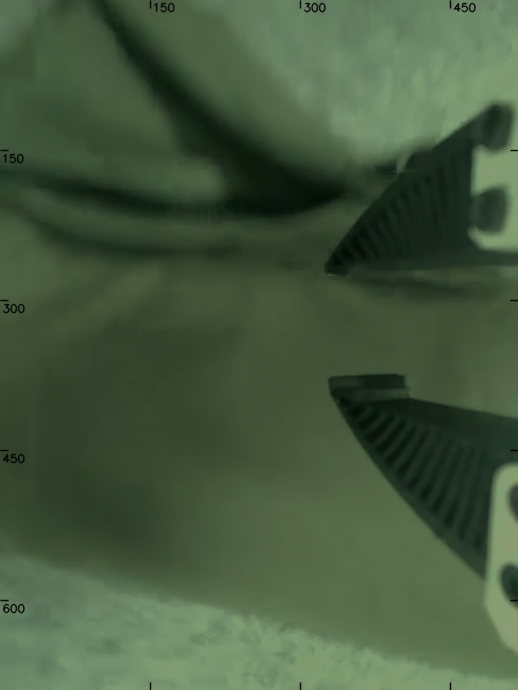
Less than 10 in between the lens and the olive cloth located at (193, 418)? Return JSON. {"estimate": true}
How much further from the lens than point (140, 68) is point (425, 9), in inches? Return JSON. {"estimate_in": 1.4}
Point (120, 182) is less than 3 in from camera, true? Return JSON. {"estimate": false}
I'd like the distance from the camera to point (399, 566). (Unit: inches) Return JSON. {"estimate_in": 7.7}
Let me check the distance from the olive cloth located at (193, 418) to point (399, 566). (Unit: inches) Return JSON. {"estimate_in": 4.1}
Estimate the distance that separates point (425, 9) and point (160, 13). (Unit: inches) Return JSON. {"estimate_in": 4.2}
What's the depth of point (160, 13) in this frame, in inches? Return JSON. {"estimate_in": 6.2}
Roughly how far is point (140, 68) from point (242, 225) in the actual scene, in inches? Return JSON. {"estimate_in": 2.3}
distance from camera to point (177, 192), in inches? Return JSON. {"estimate_in": 6.4}
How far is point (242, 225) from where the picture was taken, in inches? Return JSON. {"estimate_in": 6.7}
